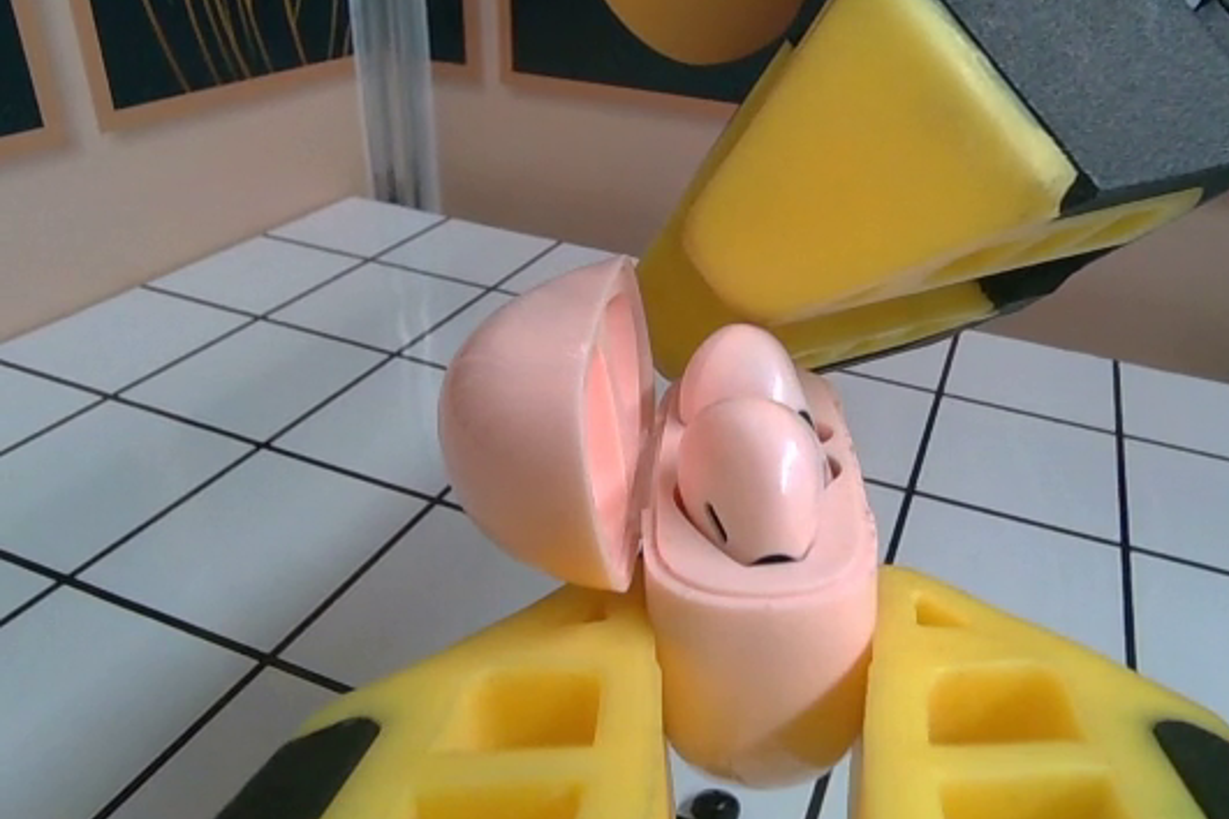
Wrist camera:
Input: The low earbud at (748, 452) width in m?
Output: 0.012 m.
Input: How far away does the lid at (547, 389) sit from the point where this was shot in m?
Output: 0.071 m.
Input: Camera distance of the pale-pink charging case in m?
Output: 0.069 m.
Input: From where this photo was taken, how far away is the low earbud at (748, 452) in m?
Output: 0.075 m.
